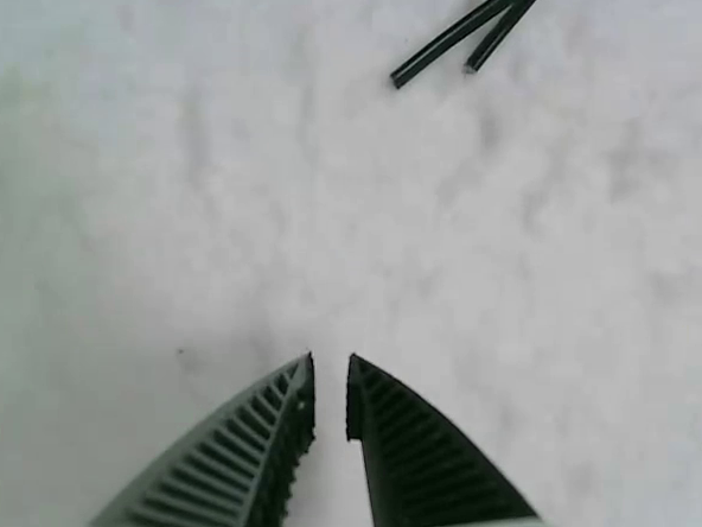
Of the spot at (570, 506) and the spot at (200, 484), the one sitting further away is the spot at (570, 506).
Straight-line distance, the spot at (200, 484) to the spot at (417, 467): 37 millimeters.
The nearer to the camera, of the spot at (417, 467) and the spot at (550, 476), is the spot at (417, 467).
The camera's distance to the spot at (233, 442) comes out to 98 millimeters.
